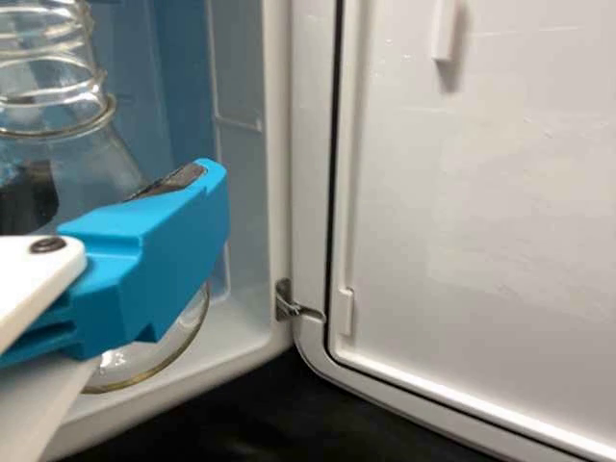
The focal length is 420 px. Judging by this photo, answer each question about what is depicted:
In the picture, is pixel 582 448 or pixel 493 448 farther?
pixel 493 448

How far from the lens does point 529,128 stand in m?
0.197

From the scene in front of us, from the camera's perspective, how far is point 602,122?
7.14 inches

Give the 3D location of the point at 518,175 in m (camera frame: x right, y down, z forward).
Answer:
(0.104, -0.027, 0.205)

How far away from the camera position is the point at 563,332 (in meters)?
0.216

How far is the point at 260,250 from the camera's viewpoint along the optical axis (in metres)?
0.310

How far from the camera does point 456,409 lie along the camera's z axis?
0.260 meters

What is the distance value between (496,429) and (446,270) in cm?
10.0

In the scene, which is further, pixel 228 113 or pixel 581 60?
pixel 228 113

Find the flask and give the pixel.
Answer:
(67, 144)

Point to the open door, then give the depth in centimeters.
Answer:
(462, 192), 22.2 centimeters

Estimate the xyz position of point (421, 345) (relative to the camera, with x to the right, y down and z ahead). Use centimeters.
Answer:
(7.3, 7.1, 26.4)

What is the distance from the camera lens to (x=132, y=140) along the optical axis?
41.4cm

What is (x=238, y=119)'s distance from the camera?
11.57 inches

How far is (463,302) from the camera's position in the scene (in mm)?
241

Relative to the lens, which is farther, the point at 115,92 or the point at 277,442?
the point at 115,92

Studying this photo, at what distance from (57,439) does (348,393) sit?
189 mm

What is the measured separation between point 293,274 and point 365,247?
62 millimetres

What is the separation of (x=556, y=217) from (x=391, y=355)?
13.4cm
